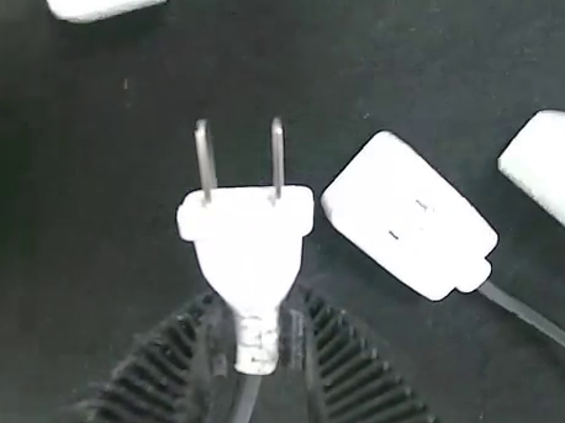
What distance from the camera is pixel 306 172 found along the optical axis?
17.8 cm

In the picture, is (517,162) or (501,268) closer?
(517,162)

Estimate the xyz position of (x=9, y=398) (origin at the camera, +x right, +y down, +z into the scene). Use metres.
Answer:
(-0.097, 0.067, 0.199)

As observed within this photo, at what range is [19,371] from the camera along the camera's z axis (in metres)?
0.196

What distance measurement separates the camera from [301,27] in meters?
0.164

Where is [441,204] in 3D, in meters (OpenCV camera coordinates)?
(0.046, -0.002, 0.163)

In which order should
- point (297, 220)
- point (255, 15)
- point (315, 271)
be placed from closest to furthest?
point (297, 220) < point (255, 15) < point (315, 271)

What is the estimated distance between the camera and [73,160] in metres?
0.173

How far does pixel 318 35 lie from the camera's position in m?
0.165

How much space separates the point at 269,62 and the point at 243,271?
0.080m

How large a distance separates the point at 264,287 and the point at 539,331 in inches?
5.36

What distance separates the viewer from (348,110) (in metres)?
0.173

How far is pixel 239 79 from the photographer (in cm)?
16.8

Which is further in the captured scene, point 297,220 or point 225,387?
point 225,387

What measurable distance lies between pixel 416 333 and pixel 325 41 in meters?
0.106

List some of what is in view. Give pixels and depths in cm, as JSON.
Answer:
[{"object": "white two-prong plug", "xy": [247, 231], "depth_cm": 10.6}]

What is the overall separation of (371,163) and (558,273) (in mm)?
86

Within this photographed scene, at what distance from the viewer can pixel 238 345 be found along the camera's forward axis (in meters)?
0.118
